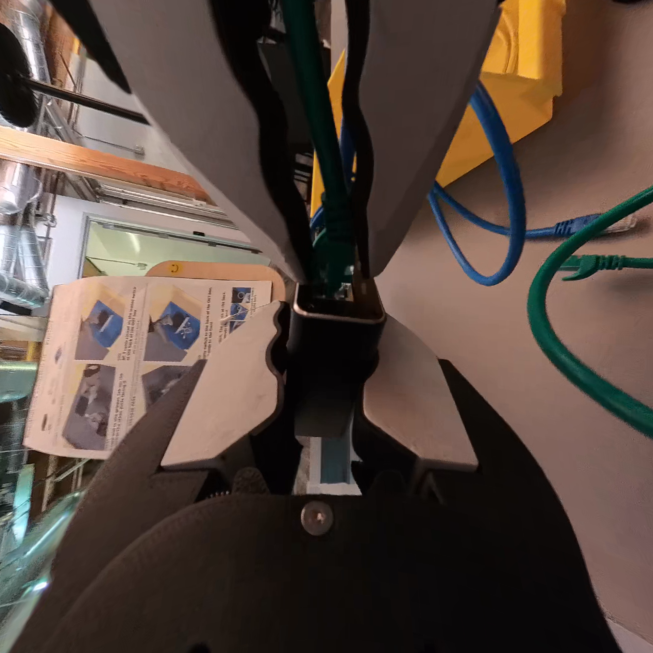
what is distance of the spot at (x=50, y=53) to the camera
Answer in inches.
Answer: Approximately 136.3 in
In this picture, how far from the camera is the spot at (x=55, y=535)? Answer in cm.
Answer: Approximately 447.3 cm
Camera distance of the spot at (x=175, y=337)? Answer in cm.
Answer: Approximately 43.8 cm
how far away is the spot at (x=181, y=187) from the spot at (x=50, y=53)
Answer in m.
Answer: Approximately 3.079 m
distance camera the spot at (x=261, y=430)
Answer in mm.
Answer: Approximately 69 mm
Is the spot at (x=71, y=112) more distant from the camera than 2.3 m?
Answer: Yes
